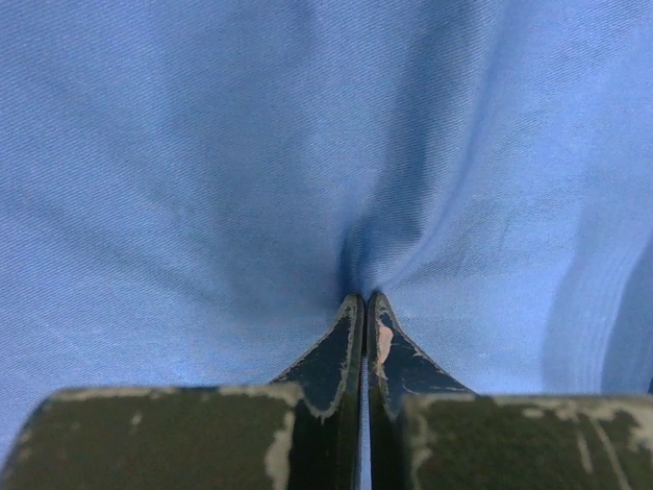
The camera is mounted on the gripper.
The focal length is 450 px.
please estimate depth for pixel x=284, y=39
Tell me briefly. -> 11.4 centimetres.
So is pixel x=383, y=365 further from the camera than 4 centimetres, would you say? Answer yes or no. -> Yes
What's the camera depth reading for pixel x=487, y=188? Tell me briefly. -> Around 13.9 centimetres.
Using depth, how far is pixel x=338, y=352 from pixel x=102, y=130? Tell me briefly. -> Close to 8.2 centimetres.
